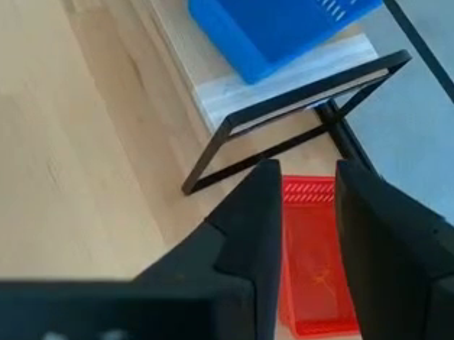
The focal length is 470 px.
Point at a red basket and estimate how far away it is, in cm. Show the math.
Pixel: (317, 308)
Opposite edges: (304, 176), (320, 337)
Size in pixels = sqrt((320 - 304)^2 + (337 - 176)^2) = 162 px
Real size ≈ 15.6 cm
Depth = focal length * real size / size in pixels = 470 * 15.6 / 162 = 45.3 cm
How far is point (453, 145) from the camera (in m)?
1.771
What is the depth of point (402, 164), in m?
1.649
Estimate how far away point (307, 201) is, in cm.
52.9
